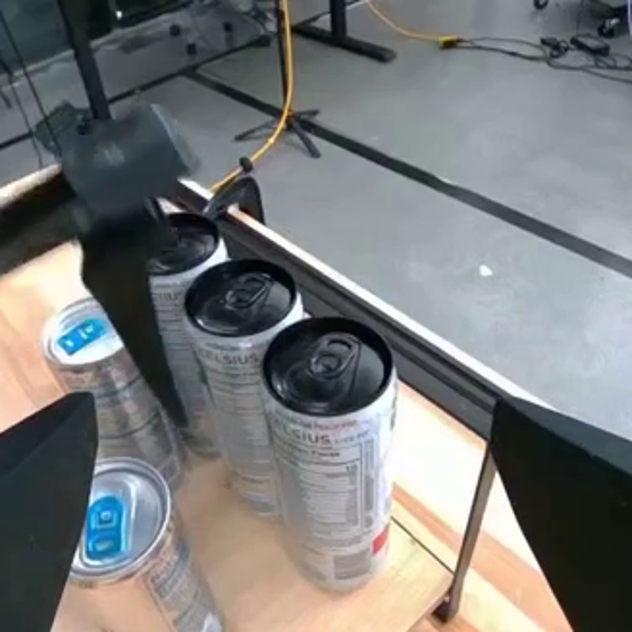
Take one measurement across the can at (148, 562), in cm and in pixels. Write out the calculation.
True size ≈ 4.5 cm
Opposite edges: (83, 588), (187, 547)
Size in the image = √((187 - 83)² + (588 - 547)²) = 112 px
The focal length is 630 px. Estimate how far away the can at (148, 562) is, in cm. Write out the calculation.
Distance = focal length · true size / size in the image = 630 · 4.5 / 112 = 25.3 cm
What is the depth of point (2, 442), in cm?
8.3
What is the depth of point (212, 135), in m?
2.724
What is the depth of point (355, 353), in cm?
26.0
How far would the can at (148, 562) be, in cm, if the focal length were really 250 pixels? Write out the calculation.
Distance = focal length · true size / size in the image = 250 · 4.5 / 112 = 10.0 cm
